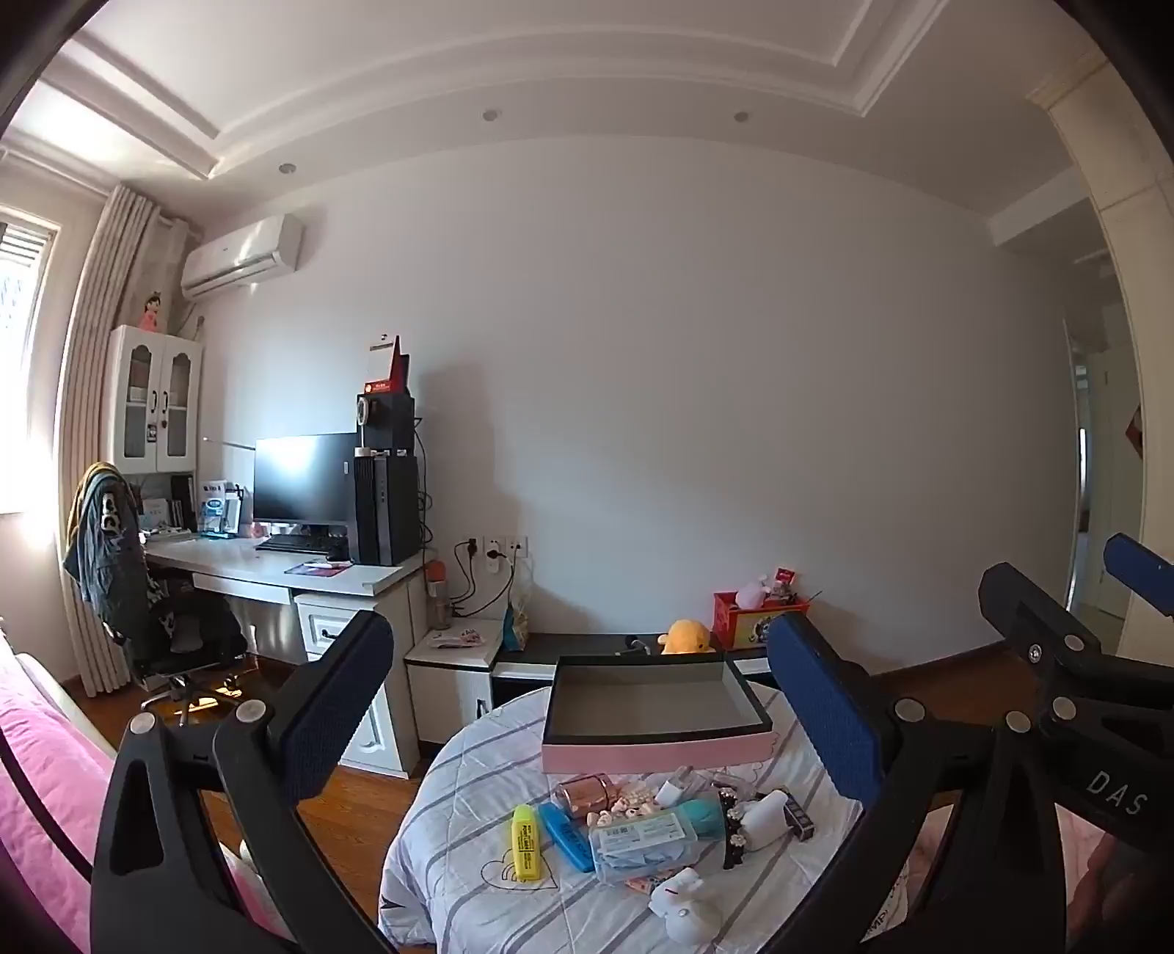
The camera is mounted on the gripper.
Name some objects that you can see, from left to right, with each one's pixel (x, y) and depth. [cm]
black computer monitor: [307, 479]; 157.7 cm
black computer tower: [388, 513]; 139.1 cm
yellow highlighter: [524, 832]; 34.2 cm
pink cardboard box: [615, 715]; 59.2 cm
clear plastic box: [641, 846]; 28.3 cm
yellow plush toy: [685, 636]; 141.4 cm
red box: [735, 627]; 147.8 cm
black floral hair clip: [735, 841]; 29.6 cm

